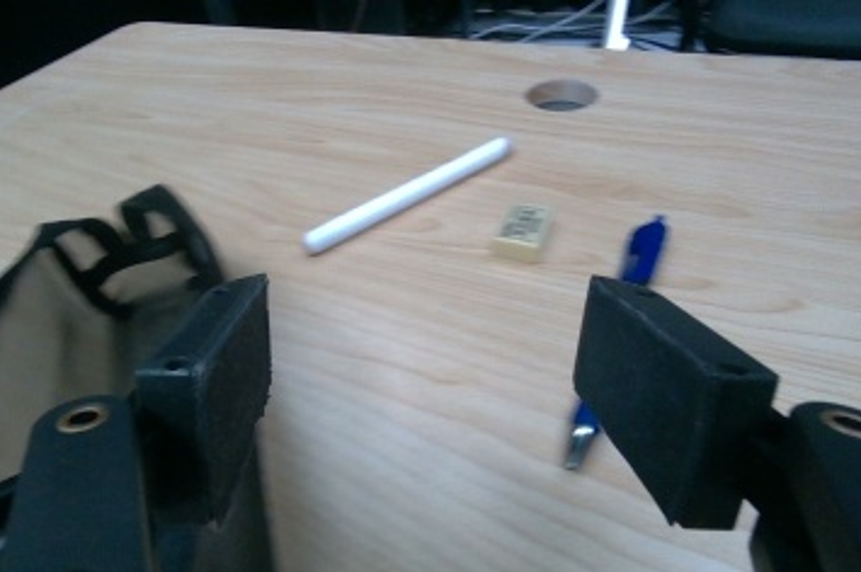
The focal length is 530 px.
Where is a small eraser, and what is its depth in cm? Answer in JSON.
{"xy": [517, 246], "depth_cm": 25.8}
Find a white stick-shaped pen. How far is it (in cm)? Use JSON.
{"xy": [343, 226], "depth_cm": 28.9}
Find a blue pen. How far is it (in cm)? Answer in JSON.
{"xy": [651, 233], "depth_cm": 25.2}
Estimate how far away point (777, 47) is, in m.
0.765
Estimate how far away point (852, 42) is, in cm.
71.4
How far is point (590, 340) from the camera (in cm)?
9.7
